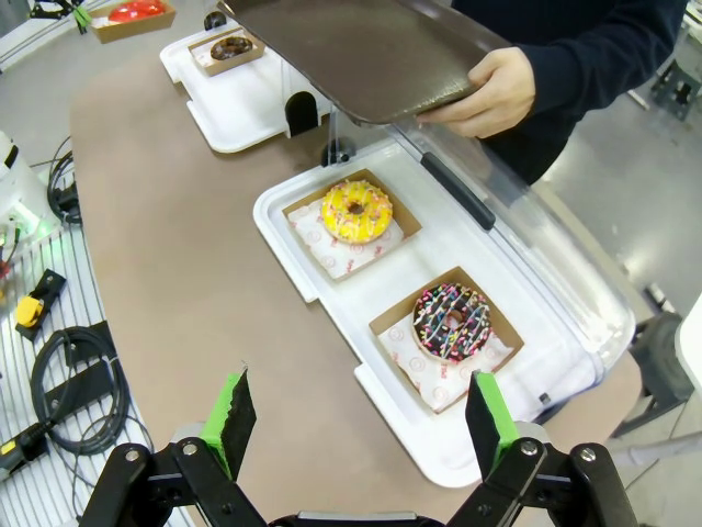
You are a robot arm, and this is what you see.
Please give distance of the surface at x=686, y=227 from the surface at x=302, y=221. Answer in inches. That's roughly 94.4 inches.
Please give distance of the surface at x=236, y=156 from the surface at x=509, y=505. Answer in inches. That's roughly 25.0 inches.
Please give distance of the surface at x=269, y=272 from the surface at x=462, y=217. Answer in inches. That's roughly 11.2 inches.
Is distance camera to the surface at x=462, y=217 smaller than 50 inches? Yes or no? Yes
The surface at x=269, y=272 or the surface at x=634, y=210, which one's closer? The closer one is the surface at x=269, y=272.
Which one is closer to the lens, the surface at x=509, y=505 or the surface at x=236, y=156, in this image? The nearer one is the surface at x=509, y=505.
